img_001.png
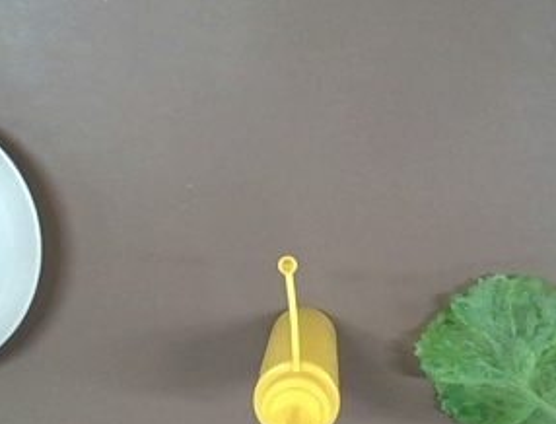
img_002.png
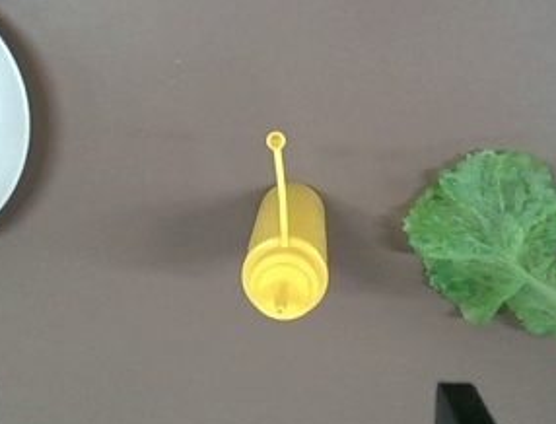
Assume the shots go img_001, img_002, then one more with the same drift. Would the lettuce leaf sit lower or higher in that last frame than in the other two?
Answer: higher
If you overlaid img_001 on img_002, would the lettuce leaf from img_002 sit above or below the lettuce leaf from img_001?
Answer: above
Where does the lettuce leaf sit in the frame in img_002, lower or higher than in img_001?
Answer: higher
